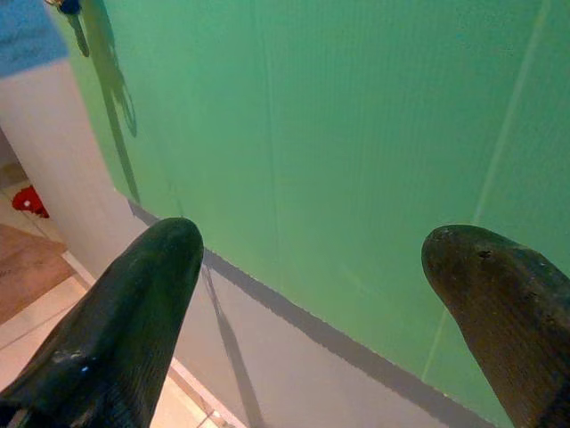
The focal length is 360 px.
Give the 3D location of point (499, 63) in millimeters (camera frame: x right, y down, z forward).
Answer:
(74, -51, 124)

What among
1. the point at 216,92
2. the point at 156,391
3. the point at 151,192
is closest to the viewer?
the point at 156,391

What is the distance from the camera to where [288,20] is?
0.560 ft

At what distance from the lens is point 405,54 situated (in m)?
0.14

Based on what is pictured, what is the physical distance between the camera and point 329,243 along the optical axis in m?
0.22

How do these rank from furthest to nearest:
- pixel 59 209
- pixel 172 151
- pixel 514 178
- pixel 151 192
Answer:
pixel 59 209
pixel 151 192
pixel 172 151
pixel 514 178

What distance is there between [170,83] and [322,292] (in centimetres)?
18.2

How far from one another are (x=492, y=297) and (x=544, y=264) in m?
0.01

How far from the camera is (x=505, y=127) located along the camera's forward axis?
0.13m

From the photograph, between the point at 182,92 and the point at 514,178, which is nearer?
the point at 514,178

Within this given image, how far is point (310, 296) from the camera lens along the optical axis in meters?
0.26

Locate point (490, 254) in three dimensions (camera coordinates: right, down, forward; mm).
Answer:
(44, 9, 76)

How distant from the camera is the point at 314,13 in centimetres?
16.0

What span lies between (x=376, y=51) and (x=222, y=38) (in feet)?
0.31

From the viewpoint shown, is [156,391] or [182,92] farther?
[182,92]

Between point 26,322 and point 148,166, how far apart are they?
2.948ft

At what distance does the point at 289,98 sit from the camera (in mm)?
192

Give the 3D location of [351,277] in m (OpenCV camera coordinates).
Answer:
(0.041, 0.041, 0.223)

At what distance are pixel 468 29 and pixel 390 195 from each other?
7.7cm

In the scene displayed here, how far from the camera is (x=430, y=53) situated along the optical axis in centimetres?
13.7

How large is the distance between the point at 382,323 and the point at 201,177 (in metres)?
0.17

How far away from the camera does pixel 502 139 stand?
134 mm

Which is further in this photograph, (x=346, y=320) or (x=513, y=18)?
(x=346, y=320)
